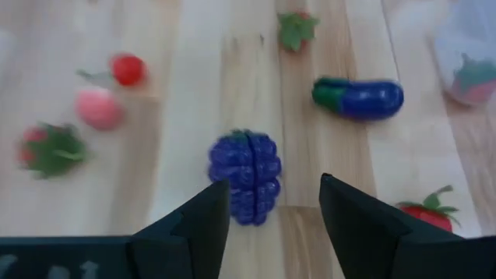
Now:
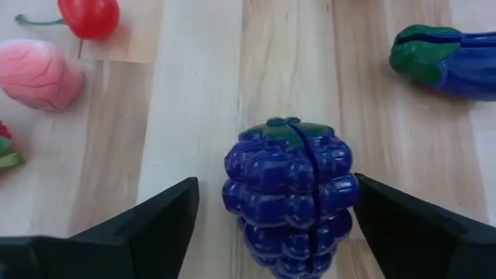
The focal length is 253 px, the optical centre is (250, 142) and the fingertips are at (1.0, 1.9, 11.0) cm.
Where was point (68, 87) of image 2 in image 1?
[114, 115]
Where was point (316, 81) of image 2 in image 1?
[267, 108]
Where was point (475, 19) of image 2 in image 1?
[371, 69]
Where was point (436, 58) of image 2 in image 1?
[335, 95]
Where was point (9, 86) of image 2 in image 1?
[83, 113]
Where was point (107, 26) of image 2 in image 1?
[137, 77]
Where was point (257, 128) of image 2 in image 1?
[226, 136]
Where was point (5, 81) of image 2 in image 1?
[81, 110]
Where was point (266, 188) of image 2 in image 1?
[229, 165]
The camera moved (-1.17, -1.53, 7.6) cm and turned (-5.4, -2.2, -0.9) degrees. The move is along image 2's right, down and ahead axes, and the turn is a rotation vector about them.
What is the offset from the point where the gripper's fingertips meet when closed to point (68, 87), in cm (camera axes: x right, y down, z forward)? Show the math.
In image 1: (114, 115)
Lens distortion: small
With the camera's turn undone = (114, 115) rotated by (5.4, 2.2, 0.9) degrees = (125, 89)
Disparity in x = 125 - 68 = 57 px
Pixels from centre = 125 - 250 = -125 px
Depth = (focal length * move right - pixels from centre * move ahead) / disparity = (253 * (-1.17) - (-125) * 7.6) / 57 = (-296.01 - (-950)) / 57 = 653.99 / 57 = 11.5 cm
Right of the camera = (x - centre x) * depth / focal length = (68 - 250) * 11.5 / 253 = -8.3 cm
Down from the camera = (y - centre y) * depth / focal length = (87 - 142) * 11.5 / 253 = -2.5 cm
From the fingertips = (right, down, depth) - fingertips = (-8.3, -2.5, 11.5) - (1.0, 1.9, 11.0) = (-9.3, -4.4, 0.5) cm
Between the fingers? no
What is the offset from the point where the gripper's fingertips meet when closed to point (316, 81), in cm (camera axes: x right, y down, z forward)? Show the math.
In image 1: (267, 108)
Lens distortion: small
With the camera's turn undone = (267, 108) rotated by (5.4, 2.2, 0.9) degrees = (278, 84)
Disparity in x = 278 - 316 = -38 px
Pixels from centre = 278 - 250 = 28 px
Depth = (focal length * move right - pixels from centre * move ahead) / disparity = (253 * (-1.17) - 28 * 7.6) / (-38) = (-296.01 - 212.8) / (-38) = -508.81 / (-38) = 13.4 cm
Right of the camera = (x - centre x) * depth / focal length = (316 - 250) * 13.4 / 253 = 3.5 cm
Down from the camera = (y - centre y) * depth / focal length = (81 - 142) * 13.4 / 253 = -3.2 cm
From the fingertips = (right, down, depth) - fingertips = (3.5, -3.2, 13.4) - (1.0, 1.9, 11.0) = (2.5, -5.1, 2.4) cm
Between the fingers? no
